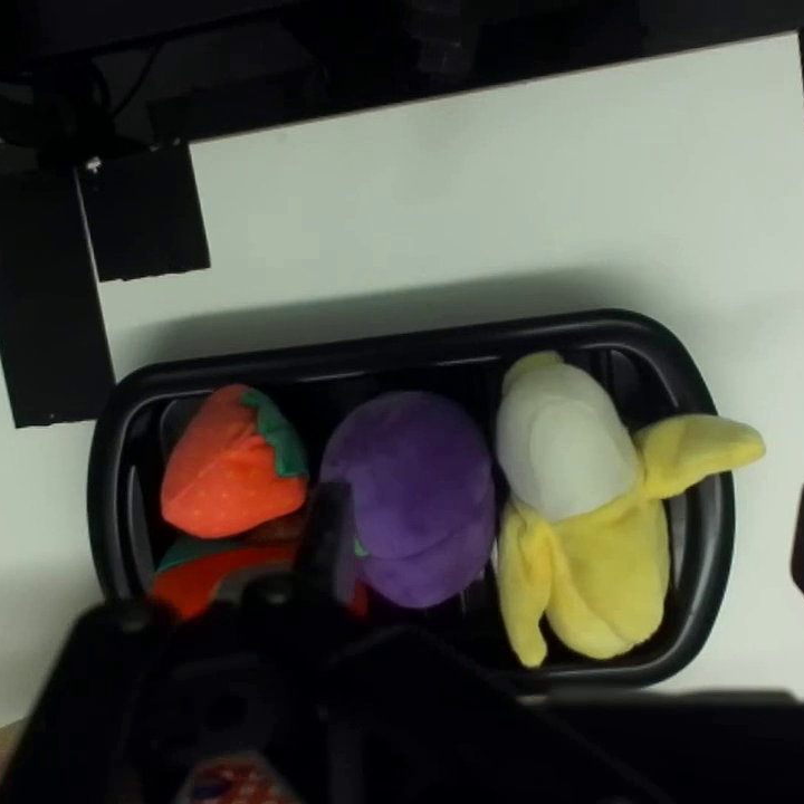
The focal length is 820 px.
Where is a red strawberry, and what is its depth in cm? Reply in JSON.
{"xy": [233, 463], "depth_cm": 29.7}
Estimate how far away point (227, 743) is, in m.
0.116
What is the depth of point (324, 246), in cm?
33.9
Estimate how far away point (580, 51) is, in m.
0.315
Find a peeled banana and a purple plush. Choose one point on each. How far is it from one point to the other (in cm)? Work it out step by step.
Peeled banana: at (600, 558), depth ≈ 28.8 cm
Purple plush: at (414, 480), depth ≈ 28.2 cm
Gap in the image plane ≈ 7.1 cm
Depth gap = 28.8 - 28.2 = 0.6 cm
Distance = √(gap in the image plane² + depth gap²) = √(7.1² + 0.6²) = 7.1 cm
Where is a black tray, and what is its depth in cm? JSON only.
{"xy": [386, 347], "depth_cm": 31.5}
